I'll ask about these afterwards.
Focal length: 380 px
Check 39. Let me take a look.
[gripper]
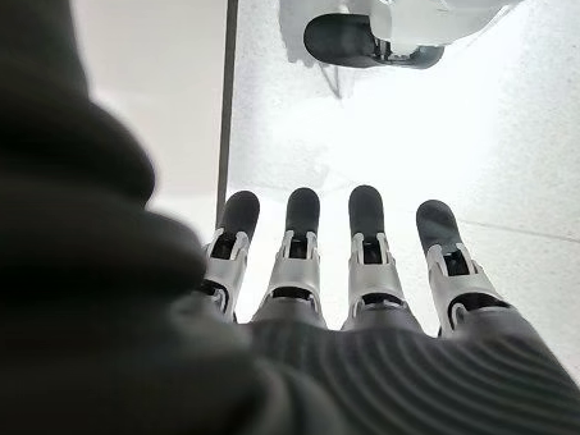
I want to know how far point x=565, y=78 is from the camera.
approx. 17.1 inches
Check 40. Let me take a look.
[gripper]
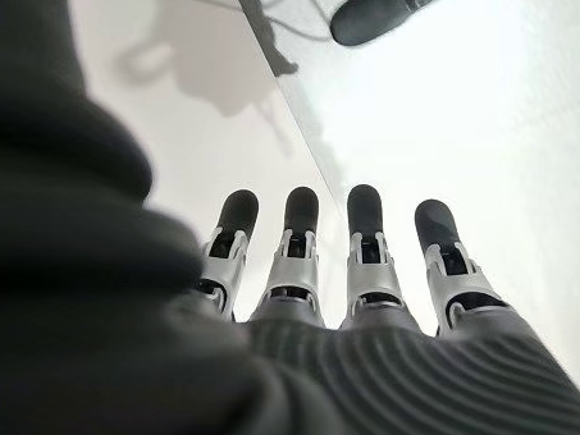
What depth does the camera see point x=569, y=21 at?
approx. 16.9 inches
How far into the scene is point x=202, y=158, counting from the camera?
approx. 9.2 inches
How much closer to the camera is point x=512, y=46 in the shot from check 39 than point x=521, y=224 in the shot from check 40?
3.7 inches
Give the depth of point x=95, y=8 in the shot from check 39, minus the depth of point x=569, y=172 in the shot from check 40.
-9.8 inches
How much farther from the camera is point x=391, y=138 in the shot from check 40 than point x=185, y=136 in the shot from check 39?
4.6 inches
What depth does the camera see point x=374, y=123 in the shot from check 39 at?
approx. 19.4 inches
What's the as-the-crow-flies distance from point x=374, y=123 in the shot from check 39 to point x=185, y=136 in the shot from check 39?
approx. 9.6 inches
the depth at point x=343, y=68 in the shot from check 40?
approx. 19.2 inches
